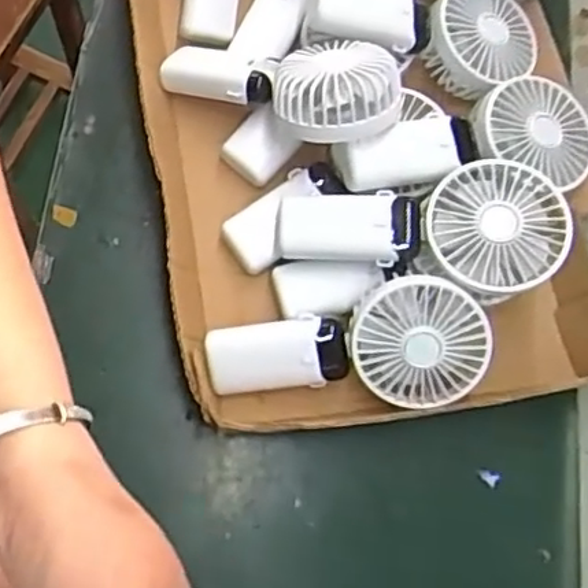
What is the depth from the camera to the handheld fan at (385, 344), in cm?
53.0
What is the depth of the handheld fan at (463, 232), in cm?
53.2
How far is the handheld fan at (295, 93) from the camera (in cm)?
57.4
